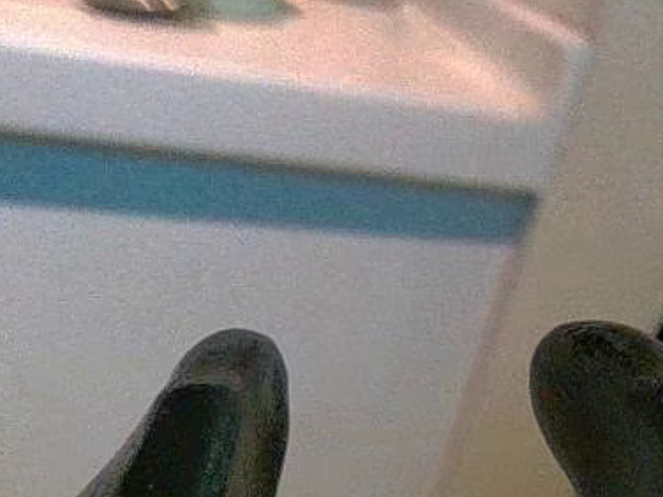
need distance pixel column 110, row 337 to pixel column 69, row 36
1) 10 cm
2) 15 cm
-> 2
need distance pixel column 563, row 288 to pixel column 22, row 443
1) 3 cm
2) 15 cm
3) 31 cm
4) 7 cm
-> 3
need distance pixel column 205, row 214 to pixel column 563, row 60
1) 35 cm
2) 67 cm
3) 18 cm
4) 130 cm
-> 3
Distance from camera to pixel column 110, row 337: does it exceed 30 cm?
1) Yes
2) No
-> 1
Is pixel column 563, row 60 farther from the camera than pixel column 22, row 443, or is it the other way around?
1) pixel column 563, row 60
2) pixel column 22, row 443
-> 2
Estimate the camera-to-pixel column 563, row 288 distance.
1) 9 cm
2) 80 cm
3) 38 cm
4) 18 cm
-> 3
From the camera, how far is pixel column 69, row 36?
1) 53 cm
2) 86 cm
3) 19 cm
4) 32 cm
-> 4
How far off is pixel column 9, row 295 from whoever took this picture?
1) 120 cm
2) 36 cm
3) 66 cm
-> 2
